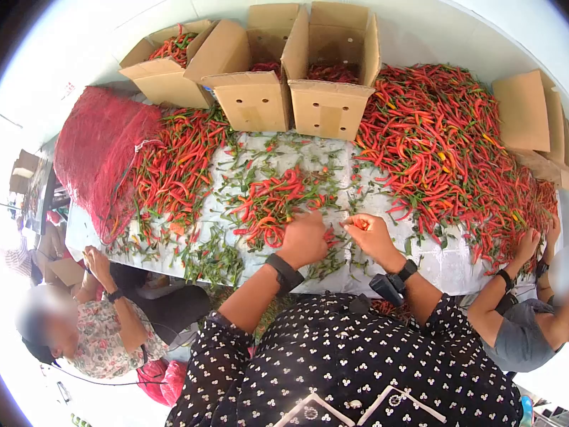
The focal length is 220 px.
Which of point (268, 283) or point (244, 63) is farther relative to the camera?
point (244, 63)

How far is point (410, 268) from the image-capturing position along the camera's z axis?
327 millimetres

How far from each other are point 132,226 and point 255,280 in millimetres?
466

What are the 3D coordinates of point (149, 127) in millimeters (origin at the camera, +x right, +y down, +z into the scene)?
(-417, -267, 543)

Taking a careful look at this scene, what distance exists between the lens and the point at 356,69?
0.532 metres

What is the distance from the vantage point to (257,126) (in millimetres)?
531

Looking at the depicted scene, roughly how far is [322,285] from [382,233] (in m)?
0.189

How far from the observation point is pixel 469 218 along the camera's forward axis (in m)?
0.450

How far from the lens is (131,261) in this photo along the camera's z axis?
0.534 meters

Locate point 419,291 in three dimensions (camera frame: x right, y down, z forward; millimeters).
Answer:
(226, 129, 302)

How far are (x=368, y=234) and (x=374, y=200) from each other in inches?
6.42

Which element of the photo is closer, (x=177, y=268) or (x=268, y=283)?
(x=268, y=283)

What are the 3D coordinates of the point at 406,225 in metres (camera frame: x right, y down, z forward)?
(0.299, 0.027, 0.480)

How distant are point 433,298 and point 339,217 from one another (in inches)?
10.89

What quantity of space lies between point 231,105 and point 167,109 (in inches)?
13.18

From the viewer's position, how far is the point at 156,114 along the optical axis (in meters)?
0.573

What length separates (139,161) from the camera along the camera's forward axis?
55.0cm

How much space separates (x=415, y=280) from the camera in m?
0.314

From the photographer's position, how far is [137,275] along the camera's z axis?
0.881m

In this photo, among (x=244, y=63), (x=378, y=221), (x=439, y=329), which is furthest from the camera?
(x=244, y=63)

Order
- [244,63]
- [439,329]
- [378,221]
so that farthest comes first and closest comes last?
[244,63]
[378,221]
[439,329]

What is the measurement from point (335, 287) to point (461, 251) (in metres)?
0.376

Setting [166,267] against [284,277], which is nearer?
[284,277]
